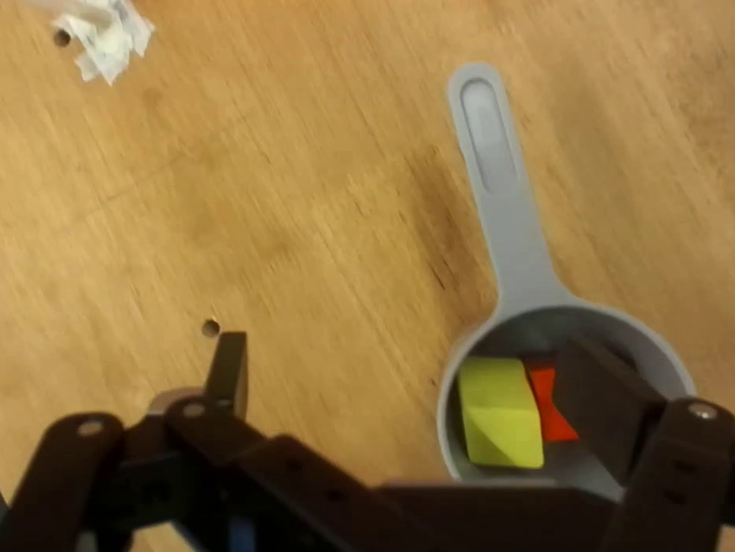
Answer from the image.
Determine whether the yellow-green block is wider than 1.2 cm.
yep
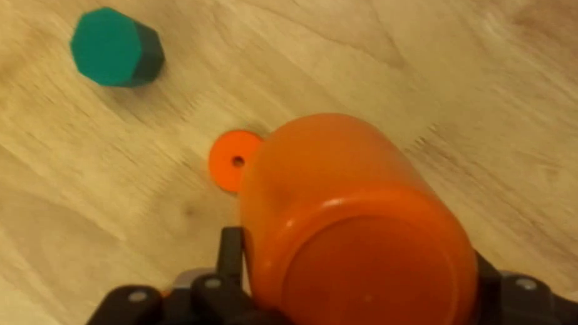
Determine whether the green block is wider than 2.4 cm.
yep
